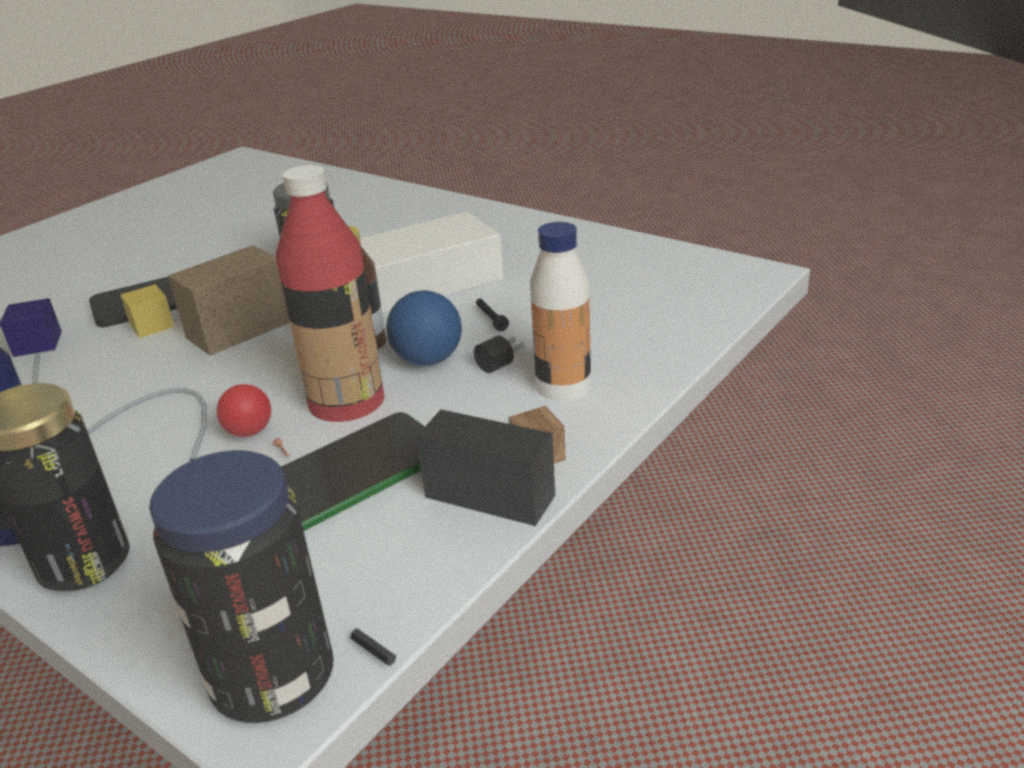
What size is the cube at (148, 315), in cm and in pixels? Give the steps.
Physical span: about 4.5 cm
Opposite edges: (141, 289), (154, 333)
Span in pixels = sqrt((154 - 141)^2 + (333 - 289)^2) = 46 px
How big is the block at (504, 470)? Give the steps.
Physical span: about 9.6 cm
Opposite edges: (419, 452), (554, 481)
Span in pixels = sqrt((554 - 419)^2 + (481 - 452)^2) = 138 px
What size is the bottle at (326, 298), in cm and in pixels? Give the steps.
Physical span: about 20.7 cm
Opposite edges: (300, 166), (351, 420)
Span in pixels = sqrt((351 - 300)^2 + (420 - 166)^2) = 259 px
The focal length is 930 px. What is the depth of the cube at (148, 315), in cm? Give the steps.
Depth = focal length * physical span / span in pixels = 930 * 4.5 / 46 = 91.0 cm
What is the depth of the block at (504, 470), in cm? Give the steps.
Depth = focal length * physical span / span in pixels = 930 * 9.6 / 138 = 64.7 cm
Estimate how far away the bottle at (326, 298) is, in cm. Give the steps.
Depth = focal length * physical span / span in pixels = 930 * 20.7 / 259 = 74.3 cm
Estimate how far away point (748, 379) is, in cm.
206.9
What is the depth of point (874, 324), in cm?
224.0
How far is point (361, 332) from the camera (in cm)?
73.0
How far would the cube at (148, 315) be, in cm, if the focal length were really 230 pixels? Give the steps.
Depth = focal length * physical span / span in pixels = 230 * 4.5 / 46 = 22.5 cm
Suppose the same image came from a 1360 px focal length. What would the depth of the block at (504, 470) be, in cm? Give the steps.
Depth = focal length * physical span / span in pixels = 1360 * 9.6 / 138 = 94.6 cm
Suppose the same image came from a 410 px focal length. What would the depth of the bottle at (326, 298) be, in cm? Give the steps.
Depth = focal length * physical span / span in pixels = 410 * 20.7 / 259 = 32.8 cm
